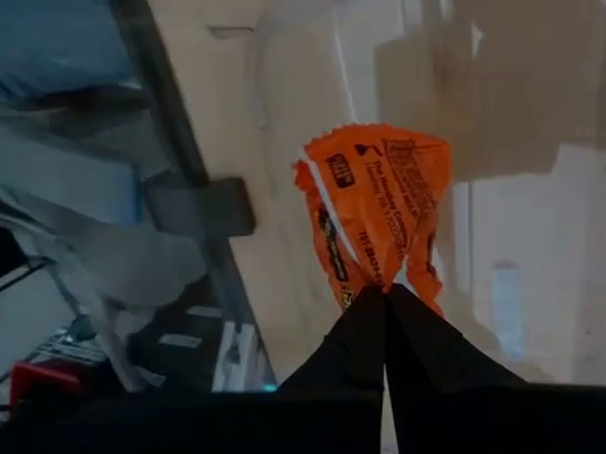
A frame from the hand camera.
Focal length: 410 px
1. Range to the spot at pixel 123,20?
Around 16.6 cm.
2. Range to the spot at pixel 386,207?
Around 10.0 cm.
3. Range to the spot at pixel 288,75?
Around 14.7 cm.
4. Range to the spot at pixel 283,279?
Around 19.8 cm.
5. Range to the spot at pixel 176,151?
Around 18.7 cm.
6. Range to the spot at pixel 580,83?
Around 10.9 cm.
